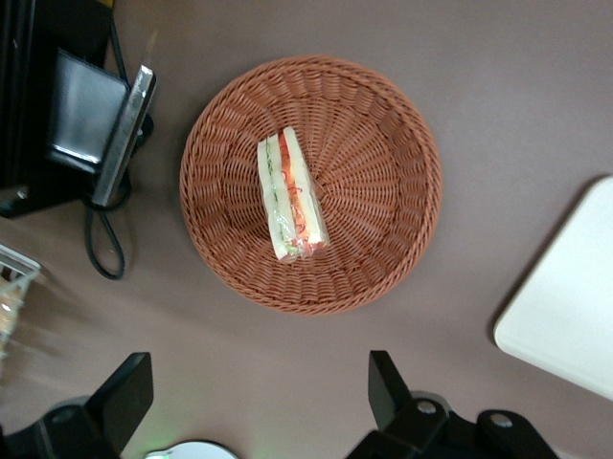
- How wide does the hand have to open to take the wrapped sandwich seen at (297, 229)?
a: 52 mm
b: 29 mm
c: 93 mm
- a
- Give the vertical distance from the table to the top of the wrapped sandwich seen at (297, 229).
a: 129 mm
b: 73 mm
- a
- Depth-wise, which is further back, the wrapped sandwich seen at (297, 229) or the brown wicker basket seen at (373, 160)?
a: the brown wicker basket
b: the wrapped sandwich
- a
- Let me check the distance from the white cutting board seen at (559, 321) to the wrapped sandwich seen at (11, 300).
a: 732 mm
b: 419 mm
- a
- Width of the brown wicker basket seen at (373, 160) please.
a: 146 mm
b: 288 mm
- b
